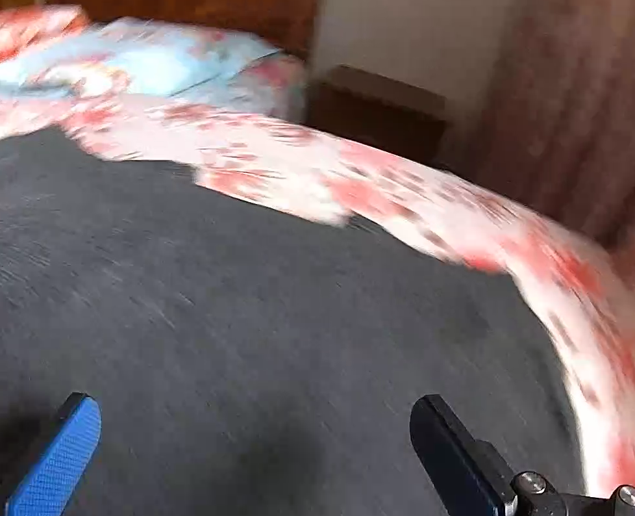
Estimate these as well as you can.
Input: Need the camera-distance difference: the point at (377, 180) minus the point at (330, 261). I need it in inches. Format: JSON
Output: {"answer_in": 4.9}
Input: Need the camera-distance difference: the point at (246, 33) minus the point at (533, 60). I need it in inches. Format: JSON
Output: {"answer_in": 17.1}
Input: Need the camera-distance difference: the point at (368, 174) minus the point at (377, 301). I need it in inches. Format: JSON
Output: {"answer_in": 5.7}
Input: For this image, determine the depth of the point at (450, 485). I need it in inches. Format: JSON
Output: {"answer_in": 3.3}
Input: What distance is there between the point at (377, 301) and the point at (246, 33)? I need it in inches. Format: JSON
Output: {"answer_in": 58.2}
